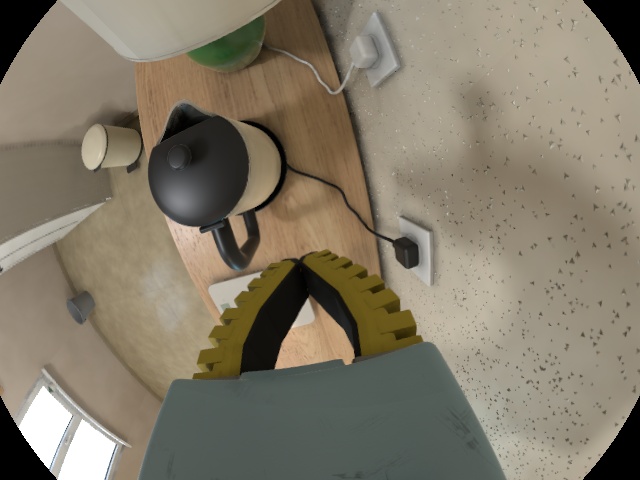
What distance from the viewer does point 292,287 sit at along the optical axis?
0.12 metres

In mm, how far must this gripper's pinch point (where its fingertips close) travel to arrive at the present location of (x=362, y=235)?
336

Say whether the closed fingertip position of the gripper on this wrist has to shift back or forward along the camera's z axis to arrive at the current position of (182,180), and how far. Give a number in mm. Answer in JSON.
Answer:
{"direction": "forward", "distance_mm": 34}

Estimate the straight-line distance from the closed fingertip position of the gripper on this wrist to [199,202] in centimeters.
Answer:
13.0

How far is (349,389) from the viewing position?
3.8 centimetres

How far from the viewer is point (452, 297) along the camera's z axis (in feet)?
0.73

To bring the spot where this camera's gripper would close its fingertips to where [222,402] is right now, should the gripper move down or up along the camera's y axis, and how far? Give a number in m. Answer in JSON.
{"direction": "down", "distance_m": 0.017}

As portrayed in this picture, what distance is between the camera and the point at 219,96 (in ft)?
1.06

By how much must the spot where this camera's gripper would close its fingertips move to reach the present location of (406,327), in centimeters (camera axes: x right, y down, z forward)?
(3.8, 0.5, -7.6)

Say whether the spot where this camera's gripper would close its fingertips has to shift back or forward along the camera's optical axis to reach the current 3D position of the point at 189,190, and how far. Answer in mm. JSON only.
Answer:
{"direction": "forward", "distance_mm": 38}

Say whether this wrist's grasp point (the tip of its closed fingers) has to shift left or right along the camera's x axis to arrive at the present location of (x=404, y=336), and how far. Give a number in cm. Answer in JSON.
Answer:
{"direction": "right", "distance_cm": 3.8}

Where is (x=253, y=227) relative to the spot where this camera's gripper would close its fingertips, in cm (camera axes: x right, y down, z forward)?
(-10.2, -4.5, 21.2)

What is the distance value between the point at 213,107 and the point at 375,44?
0.32 meters

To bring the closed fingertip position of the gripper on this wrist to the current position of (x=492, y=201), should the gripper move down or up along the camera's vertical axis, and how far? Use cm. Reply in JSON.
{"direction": "up", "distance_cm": 5.4}

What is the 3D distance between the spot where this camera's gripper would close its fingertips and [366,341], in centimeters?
8.0

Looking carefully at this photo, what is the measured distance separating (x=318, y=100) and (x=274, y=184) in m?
0.19

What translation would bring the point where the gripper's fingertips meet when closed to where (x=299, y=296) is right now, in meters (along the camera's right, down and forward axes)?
(-0.002, 0.011, -0.012)

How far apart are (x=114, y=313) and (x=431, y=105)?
250.9 centimetres

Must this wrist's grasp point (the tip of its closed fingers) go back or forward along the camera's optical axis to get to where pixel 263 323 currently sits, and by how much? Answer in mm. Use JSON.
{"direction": "back", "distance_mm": 48}

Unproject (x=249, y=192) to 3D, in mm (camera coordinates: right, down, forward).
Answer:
(-75, -50, 215)
